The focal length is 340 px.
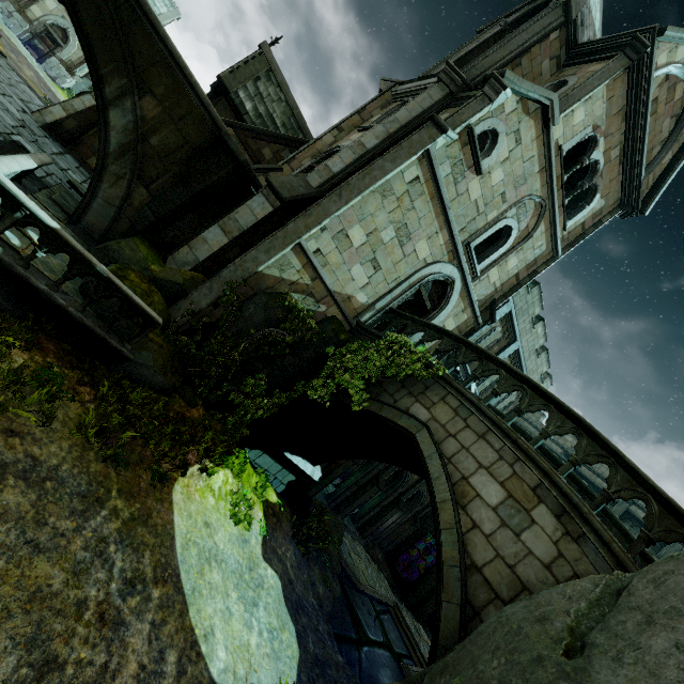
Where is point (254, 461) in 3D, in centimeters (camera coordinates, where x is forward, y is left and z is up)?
(1117, 285, -389)

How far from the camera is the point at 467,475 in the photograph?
22.0ft

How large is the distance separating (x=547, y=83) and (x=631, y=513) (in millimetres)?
24638

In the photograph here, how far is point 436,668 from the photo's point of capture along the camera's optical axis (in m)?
4.20

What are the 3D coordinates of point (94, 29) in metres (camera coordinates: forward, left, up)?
(7.69, 5.56, 7.03)

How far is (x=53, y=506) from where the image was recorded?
4.98 meters

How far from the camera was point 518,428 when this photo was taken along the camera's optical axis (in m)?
10.0

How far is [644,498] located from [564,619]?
316 cm

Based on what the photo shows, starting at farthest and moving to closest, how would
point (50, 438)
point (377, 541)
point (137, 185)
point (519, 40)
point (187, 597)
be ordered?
point (377, 541)
point (519, 40)
point (137, 185)
point (187, 597)
point (50, 438)

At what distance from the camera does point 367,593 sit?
51.4 feet

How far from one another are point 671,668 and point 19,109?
20.1 metres

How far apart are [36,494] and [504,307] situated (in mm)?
19178

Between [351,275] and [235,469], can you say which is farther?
[351,275]

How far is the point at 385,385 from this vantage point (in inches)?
363

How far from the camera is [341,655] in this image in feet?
34.7

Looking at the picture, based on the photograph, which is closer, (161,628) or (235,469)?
(161,628)

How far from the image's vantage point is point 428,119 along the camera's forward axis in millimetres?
11758

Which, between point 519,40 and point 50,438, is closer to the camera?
point 50,438

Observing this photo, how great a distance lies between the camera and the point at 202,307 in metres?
9.02

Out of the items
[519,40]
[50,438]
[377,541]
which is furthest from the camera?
[377,541]

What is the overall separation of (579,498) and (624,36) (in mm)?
15136

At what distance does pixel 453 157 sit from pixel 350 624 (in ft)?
53.8

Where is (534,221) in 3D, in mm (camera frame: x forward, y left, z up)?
(13305, -7505, 4677)
